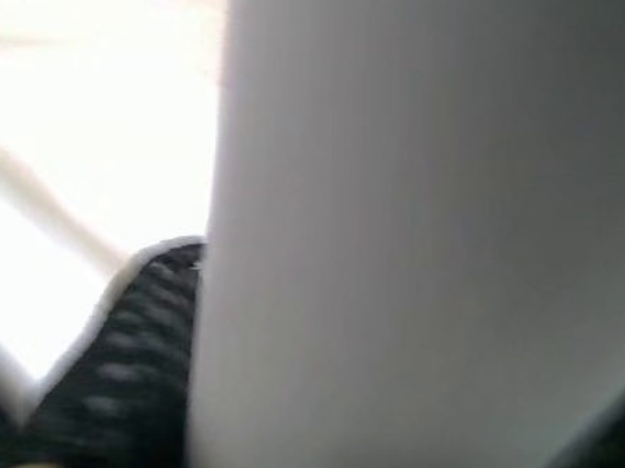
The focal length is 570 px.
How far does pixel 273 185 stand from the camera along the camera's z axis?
0.210 feet

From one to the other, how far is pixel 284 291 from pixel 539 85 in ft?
0.11

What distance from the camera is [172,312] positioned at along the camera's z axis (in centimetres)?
6.8

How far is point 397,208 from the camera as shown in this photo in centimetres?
5.6

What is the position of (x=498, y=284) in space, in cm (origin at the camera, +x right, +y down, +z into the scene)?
(1.8, 0.5, 5.6)

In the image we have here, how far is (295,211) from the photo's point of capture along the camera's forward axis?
2.50 inches

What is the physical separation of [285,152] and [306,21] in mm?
14

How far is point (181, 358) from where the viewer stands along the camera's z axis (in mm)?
65

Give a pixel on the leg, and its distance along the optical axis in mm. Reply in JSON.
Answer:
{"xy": [445, 211], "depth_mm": 54}

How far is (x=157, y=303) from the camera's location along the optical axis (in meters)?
0.07

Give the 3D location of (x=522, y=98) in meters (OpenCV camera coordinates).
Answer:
(0.019, -0.012, 0.049)

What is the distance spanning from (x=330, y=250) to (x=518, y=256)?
19mm

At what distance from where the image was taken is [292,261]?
6.5 cm

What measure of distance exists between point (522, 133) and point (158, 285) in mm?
46

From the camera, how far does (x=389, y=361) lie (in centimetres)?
6.1
